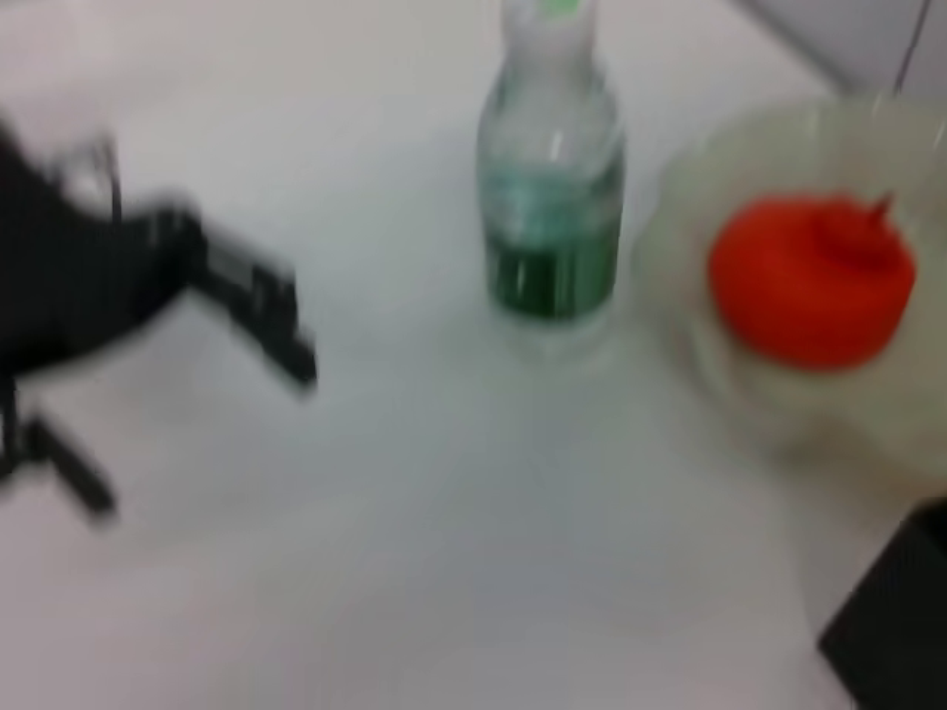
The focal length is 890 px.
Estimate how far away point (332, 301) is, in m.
0.458
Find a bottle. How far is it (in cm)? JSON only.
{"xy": [551, 144], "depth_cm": 32.4}
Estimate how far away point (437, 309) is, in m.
0.449
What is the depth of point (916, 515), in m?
0.246
